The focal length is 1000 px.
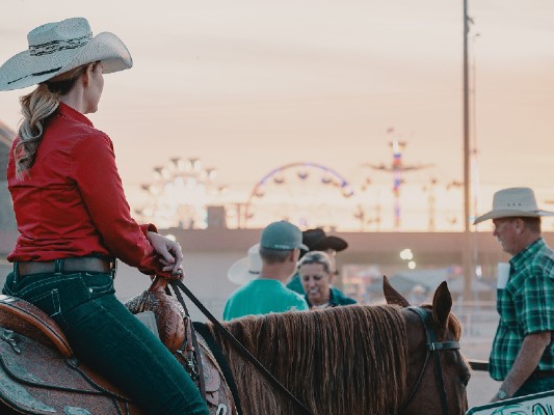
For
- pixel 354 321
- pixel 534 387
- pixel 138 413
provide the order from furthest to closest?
pixel 534 387, pixel 354 321, pixel 138 413

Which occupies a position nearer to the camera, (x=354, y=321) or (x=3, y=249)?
(x=354, y=321)

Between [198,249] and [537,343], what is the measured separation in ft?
148

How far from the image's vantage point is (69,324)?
10.7 ft

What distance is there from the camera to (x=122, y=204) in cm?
333

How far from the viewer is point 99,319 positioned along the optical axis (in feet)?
10.7

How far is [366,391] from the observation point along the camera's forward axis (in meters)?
4.14

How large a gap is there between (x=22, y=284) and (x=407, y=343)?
5.65ft

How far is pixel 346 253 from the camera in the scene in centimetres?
5295

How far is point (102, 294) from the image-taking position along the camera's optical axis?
3.31 m

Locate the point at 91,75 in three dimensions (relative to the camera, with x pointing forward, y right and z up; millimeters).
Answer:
(3518, -650, 466)

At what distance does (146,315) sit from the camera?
353 cm

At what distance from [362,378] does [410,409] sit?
282 mm

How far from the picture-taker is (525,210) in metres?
5.78

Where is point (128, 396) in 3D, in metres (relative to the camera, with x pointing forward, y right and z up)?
(3.31, -0.49, -0.63)

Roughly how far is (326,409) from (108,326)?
1181mm

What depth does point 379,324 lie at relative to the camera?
424 centimetres

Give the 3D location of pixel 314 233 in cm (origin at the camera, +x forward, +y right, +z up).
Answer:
(939, 35, -25)

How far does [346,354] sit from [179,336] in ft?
2.86

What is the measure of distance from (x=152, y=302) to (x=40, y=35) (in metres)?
1.03

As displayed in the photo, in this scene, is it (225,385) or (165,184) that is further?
(165,184)

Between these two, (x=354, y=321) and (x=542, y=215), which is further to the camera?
(x=542, y=215)

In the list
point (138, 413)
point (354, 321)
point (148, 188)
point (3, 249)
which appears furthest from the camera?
point (148, 188)
